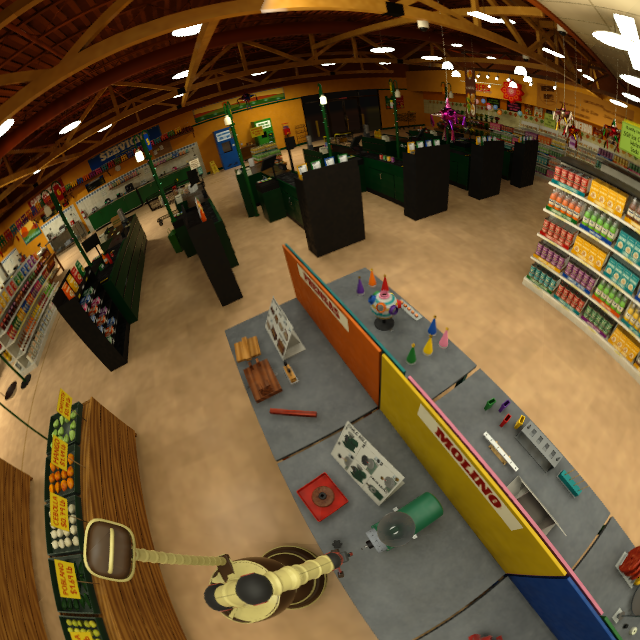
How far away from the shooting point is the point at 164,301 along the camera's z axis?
440.2 cm

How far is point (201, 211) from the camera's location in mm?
3088

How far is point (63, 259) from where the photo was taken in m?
8.510

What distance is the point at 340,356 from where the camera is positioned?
6.726 ft

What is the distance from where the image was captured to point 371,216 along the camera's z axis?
209.55 inches

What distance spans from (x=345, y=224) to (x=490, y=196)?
4143 millimetres

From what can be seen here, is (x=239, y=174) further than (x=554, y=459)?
Yes

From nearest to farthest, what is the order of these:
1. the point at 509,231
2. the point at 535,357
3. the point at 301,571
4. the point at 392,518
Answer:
the point at 301,571, the point at 392,518, the point at 535,357, the point at 509,231

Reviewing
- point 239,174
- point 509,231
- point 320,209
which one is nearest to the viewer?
point 320,209

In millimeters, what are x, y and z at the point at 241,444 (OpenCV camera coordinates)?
(-747, 1185, 2468)

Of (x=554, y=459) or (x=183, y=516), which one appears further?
(x=183, y=516)

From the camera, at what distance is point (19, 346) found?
3.452 m

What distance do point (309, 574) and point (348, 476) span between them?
2.552 feet

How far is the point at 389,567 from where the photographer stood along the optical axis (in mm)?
1021

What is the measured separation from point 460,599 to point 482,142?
284.64 inches

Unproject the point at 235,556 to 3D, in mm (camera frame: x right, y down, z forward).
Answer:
(-693, 1939, 1699)

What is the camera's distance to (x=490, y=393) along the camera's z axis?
161.0 centimetres

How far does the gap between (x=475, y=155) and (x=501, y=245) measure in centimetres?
246.5

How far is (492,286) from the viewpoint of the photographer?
3.433 meters

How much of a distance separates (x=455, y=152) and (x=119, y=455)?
8.495 metres

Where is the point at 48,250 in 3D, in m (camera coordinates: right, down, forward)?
(-12.664, -3.242, 8.710)

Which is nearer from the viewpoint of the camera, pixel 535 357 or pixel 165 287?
pixel 535 357

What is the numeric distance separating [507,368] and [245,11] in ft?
14.215
